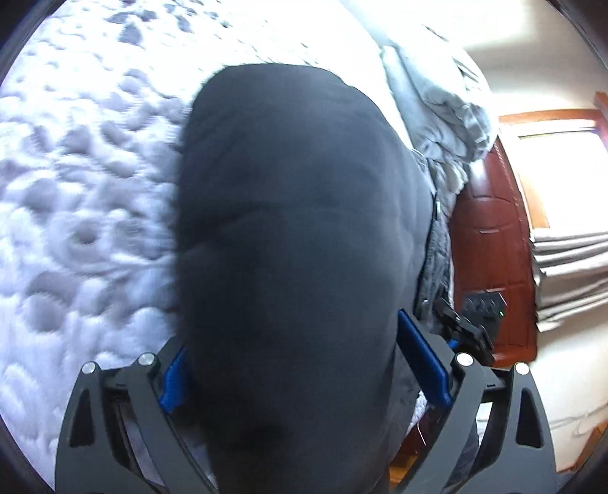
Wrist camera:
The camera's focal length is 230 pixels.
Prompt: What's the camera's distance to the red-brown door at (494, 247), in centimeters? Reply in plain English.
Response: Relative to the camera, the red-brown door at (494, 247) sits at a depth of 101.7 cm.

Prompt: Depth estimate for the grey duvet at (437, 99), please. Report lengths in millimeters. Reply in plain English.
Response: The distance from the camera to the grey duvet at (437, 99) is 638 mm.

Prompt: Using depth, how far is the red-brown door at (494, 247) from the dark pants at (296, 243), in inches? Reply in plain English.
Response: A string stretched from the red-brown door at (494, 247) to the dark pants at (296, 243) would measure 56.5 in.

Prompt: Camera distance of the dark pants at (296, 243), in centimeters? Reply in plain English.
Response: The dark pants at (296, 243) appears at a camera distance of 7.2 cm.

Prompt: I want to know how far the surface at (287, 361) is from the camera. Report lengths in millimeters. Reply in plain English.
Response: Measured from the camera, the surface at (287, 361) is 67 mm away.

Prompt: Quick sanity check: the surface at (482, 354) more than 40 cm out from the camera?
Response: No

